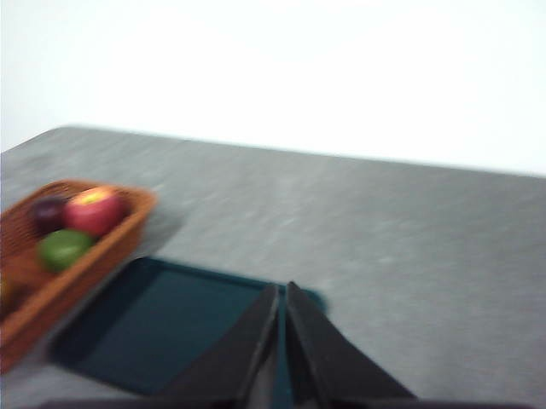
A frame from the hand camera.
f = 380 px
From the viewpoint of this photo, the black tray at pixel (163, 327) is 0.423 metres away.
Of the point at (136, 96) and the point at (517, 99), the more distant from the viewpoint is the point at (136, 96).
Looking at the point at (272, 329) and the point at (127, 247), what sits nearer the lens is the point at (272, 329).
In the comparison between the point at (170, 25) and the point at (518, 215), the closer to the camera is the point at (518, 215).
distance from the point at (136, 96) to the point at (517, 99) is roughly 0.735 metres
